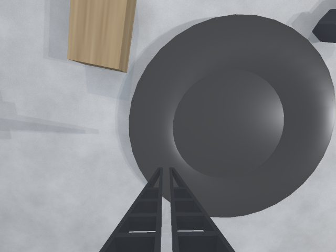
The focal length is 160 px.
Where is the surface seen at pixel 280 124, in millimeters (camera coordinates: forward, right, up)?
(178, 125, 2)

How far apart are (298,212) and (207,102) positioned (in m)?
0.191

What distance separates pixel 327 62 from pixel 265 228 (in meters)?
0.210

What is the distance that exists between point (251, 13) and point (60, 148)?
0.817 ft

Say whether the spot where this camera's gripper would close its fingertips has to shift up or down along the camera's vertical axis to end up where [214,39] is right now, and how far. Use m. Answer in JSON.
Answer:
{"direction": "up", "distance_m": 0.113}

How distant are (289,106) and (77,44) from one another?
213 millimetres

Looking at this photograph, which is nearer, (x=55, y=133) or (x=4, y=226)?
(x=55, y=133)

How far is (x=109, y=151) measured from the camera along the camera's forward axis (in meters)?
0.187

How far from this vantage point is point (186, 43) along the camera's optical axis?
0.496 ft

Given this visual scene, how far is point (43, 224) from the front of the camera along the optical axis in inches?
8.18

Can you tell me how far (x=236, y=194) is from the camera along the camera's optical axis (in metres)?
0.190

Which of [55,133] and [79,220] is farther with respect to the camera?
[79,220]

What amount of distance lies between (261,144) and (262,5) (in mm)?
142

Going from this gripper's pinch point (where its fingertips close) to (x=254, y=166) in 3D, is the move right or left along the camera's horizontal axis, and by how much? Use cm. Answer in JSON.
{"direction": "right", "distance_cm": 10.3}

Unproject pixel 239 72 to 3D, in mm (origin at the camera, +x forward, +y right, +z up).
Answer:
(166, 74, 55)

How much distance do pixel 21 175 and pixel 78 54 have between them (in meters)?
0.165

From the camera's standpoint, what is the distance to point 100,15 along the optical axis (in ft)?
0.426

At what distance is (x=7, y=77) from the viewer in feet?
0.551

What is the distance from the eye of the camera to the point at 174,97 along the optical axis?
0.168 meters

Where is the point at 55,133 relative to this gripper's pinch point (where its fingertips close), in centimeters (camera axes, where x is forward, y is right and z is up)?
(6.7, -12.5, 2.3)

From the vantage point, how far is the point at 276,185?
0.611 feet

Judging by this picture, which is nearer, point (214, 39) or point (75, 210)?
point (214, 39)

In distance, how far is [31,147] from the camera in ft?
0.607

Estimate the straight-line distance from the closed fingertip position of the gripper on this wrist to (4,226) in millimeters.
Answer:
249

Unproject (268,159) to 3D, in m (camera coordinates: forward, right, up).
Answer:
(0.187, 0.117, -0.039)
